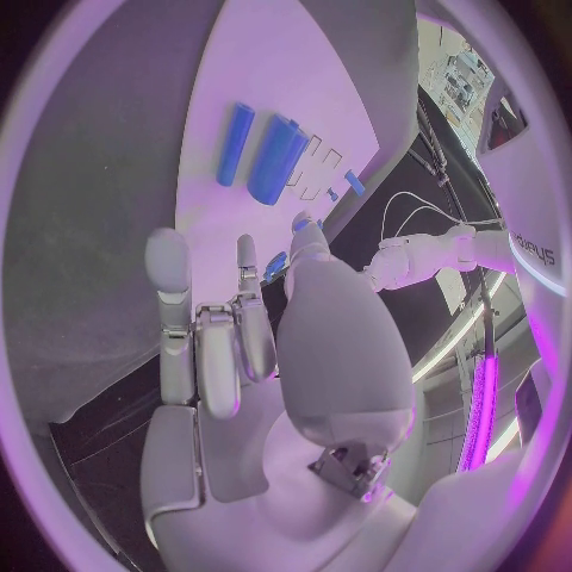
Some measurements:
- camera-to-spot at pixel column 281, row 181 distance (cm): 12.8
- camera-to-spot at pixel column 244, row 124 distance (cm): 8.1
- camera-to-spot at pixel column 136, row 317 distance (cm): 16.7
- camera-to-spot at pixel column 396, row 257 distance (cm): 33.5
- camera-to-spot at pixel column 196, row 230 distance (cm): 14.5
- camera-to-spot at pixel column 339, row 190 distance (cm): 30.9
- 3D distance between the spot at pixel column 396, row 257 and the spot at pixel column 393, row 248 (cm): 3.1
